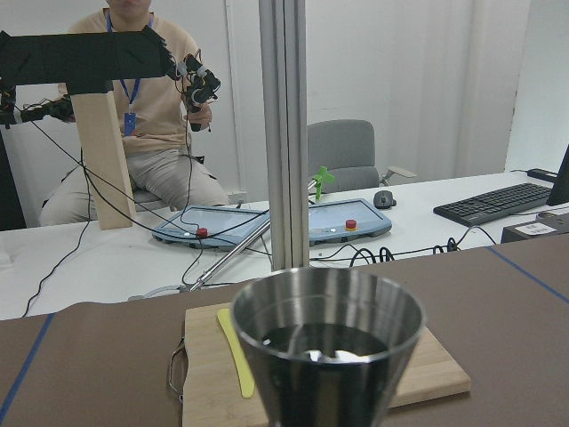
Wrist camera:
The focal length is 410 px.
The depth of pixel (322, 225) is 1.14 metres.
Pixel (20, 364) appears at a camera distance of 0.56 metres.
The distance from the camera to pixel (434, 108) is 2.71 metres.
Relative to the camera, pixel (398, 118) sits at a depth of 2.83 metres.
